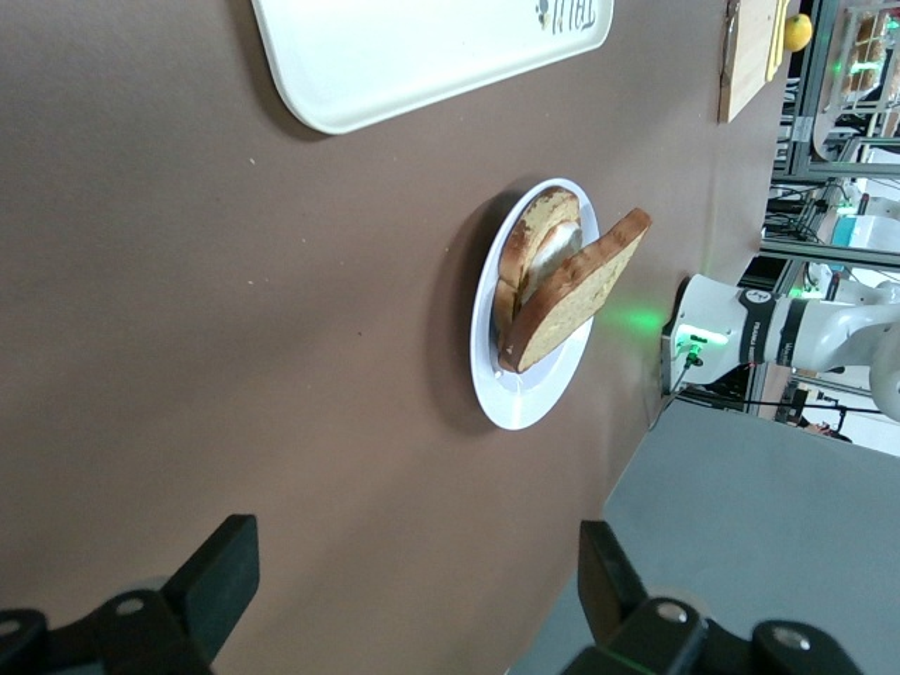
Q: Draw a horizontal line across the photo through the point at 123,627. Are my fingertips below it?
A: No
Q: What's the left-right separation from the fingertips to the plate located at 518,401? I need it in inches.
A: Right: 2.6 inches
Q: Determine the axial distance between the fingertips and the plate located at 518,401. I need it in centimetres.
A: 32.5 centimetres
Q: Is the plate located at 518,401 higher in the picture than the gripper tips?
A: Yes
